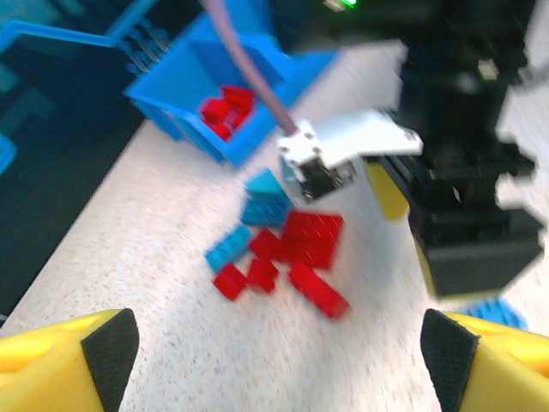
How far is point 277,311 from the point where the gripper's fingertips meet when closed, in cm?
27.6

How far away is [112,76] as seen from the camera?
646mm

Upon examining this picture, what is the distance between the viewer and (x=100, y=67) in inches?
24.57

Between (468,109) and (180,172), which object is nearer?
(468,109)

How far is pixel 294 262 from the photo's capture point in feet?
1.164

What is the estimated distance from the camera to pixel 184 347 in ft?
1.247

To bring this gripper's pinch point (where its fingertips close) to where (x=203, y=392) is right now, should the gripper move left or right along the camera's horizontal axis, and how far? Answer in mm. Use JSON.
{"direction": "left", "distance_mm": 74}

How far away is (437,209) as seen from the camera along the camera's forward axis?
0.540 feet

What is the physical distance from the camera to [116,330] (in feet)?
0.271

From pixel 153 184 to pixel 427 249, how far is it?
19.72 inches

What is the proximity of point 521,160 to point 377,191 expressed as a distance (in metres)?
0.114

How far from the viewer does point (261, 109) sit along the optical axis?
0.469 meters

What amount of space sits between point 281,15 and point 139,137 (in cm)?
61.1

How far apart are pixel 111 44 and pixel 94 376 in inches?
28.17

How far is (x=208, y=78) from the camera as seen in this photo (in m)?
0.628

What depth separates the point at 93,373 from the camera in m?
0.074

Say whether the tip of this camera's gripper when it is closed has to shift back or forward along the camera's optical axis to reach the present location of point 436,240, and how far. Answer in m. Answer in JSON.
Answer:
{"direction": "forward", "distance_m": 0.073}

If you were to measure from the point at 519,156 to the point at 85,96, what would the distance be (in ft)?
2.198

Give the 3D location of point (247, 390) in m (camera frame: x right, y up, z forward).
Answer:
(-0.027, -0.181, 0.326)

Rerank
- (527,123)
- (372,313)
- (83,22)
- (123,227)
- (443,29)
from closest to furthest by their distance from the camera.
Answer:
(443,29) < (372,313) < (527,123) < (123,227) < (83,22)

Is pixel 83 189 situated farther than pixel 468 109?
Yes

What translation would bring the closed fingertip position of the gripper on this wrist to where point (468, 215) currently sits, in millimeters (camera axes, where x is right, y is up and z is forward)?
(94, 30, 69)

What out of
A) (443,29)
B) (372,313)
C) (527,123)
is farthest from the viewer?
(527,123)

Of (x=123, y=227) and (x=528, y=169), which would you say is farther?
(x=123, y=227)

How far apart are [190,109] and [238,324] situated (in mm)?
422

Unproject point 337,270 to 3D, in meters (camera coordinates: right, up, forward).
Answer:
(0.067, -0.069, 0.354)

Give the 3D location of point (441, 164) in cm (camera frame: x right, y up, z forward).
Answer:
(8.6, 2.1, 17.1)
